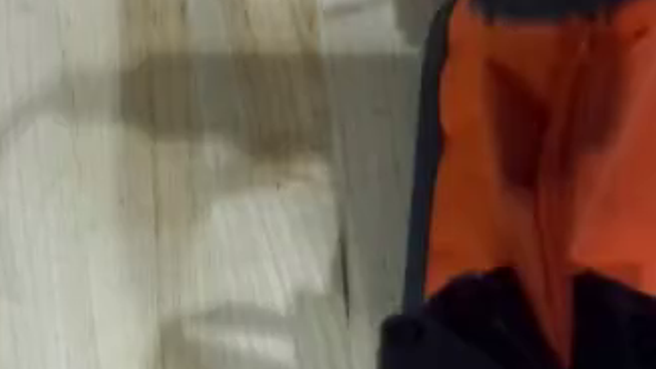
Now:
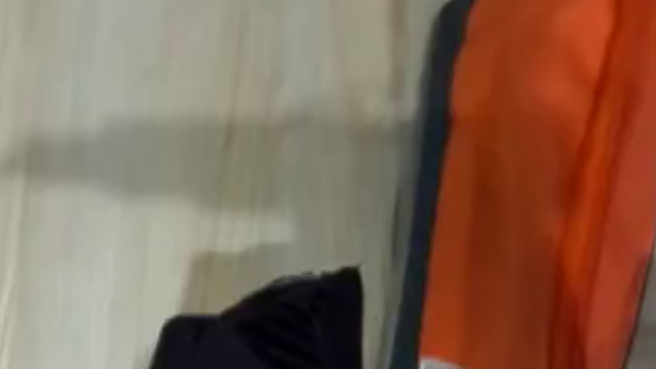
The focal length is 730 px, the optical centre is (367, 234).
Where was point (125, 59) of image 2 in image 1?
[34, 159]
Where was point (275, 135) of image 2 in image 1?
[203, 209]
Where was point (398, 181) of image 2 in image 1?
[339, 233]
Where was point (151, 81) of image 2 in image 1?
[65, 177]
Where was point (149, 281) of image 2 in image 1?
out of view
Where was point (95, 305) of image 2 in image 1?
out of view
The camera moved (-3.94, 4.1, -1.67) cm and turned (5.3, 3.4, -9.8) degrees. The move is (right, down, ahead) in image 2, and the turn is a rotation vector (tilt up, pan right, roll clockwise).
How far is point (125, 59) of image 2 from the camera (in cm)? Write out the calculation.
Same point in image 1: (34, 159)
Lens distortion: small
Without the rotation = (34, 159) rotated by (-5.3, -3.4, 9.8) degrees = (-4, 165)
Parallax in x = -4 − 125 = -129 px
Pixels from centre = -4 − 367 = -371 px
Depth = (focal length × move right − pixels from centre × move ahead) / parallax = (730 × (-3.94) − (-371) × (-1.67)) / (-129) = (-2876.2 − 619.57) / (-129) = -3495.77 / (-129) = 27.1 cm
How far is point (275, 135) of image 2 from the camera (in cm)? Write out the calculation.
Same point in image 1: (203, 209)
Lens distortion: small
Without the rotation = (203, 209) rotated by (-5.3, -3.4, 9.8) degrees = (158, 245)
Parallax in x = 158 − 275 = -117 px
Pixels from centre = 158 − 367 = -209 px
Depth = (focal length × move right − pixels from centre × move ahead) / parallax = (730 × (-3.94) − (-209) × (-1.67)) / (-117) = (-2876.2 − 349.03) / (-117) = -3225.23 / (-117) = 27.6 cm
